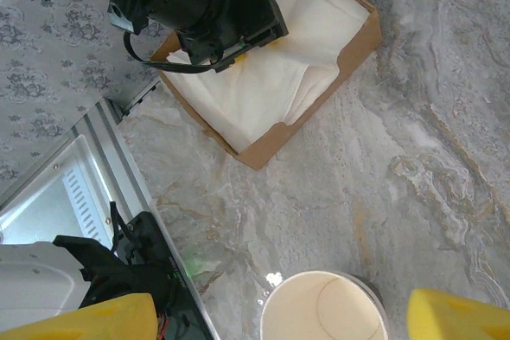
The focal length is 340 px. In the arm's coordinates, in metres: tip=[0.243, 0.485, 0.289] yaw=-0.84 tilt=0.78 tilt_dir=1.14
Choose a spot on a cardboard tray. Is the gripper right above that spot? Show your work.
Cardboard tray: at (281, 139)
Where the gripper would land: (361, 282)
Error right in the image ≈ -0.092 m
Error up in the image ≈ 0.151 m
Image right, in the arm's axes = (cos(yaw), sin(yaw)) = (cos(-0.84), sin(-0.84)) = (0.667, -0.745)
Image up, in the arm's axes = (-sin(yaw), cos(yaw)) = (0.745, 0.667)
Move = error right · image right + error up · image up = -0.092 · (0.667, -0.745) + 0.151 · (0.745, 0.667) = (0.051, 0.169) m
Target = tip + move = (0.243, 0.485) + (0.051, 0.169) = (0.294, 0.654) m
Length of the move = √(0.051² + 0.169²) = 0.177 m
Lined up (within 0.02 m)? 0.177 ≥ 0.02, so no
